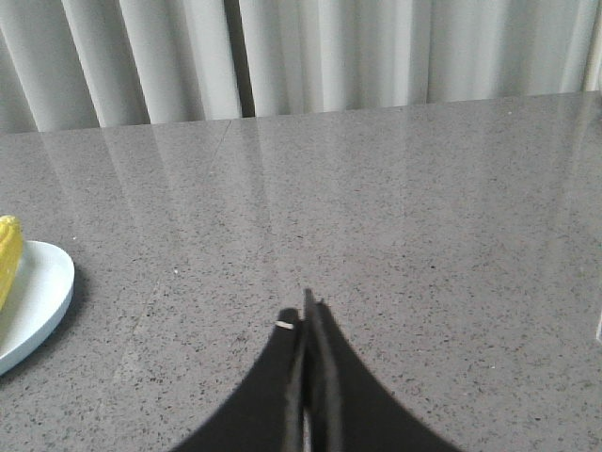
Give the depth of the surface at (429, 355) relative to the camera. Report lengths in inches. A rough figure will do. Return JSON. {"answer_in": 12}
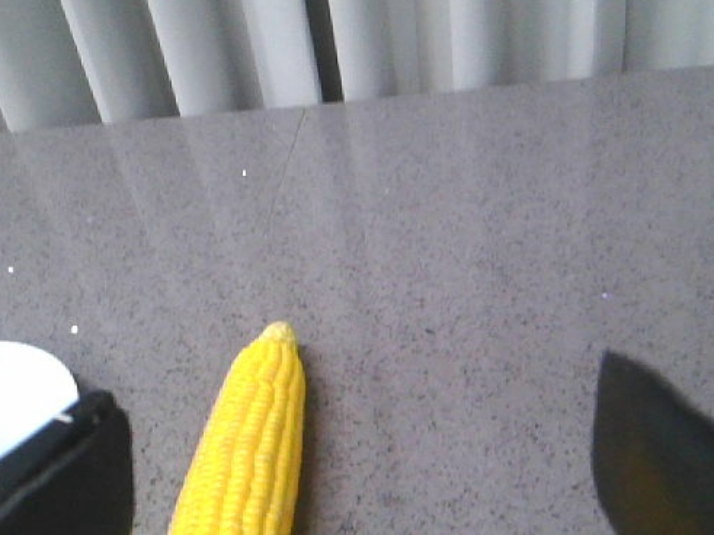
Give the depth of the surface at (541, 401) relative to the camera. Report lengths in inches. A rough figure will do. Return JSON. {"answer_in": 15}
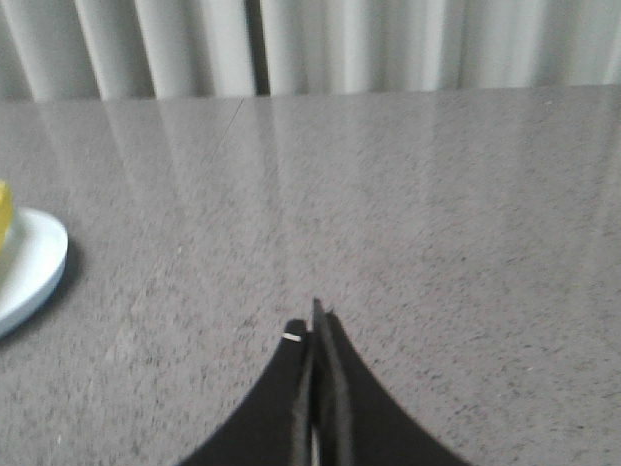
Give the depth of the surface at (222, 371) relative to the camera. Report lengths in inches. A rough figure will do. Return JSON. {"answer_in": 12}
